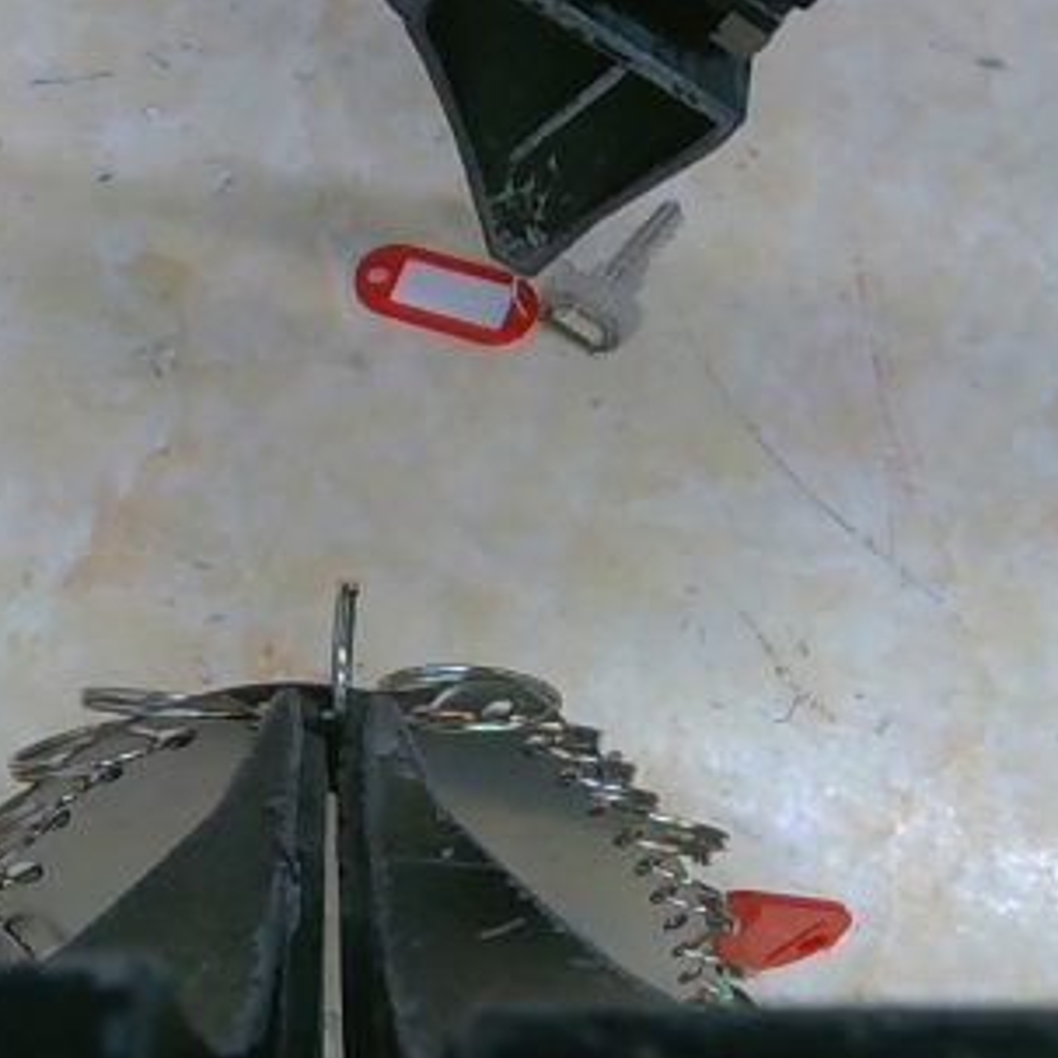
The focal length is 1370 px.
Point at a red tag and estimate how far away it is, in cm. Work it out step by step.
Position in the image: (410, 284)
Edges: (357, 271), (536, 318)
Apparent span = sqrt((536 - 357)**2 + (318 - 271)**2) = 185 px
Real span ~ 4.8 cm
Distance = focal length * real span / apparent span = 1370 * 4.8 / 185 = 35.5 cm
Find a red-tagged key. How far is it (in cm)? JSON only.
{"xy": [783, 930], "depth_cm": 26.8}
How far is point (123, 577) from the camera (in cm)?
32.7
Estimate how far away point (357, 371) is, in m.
0.347
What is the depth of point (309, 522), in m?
0.330
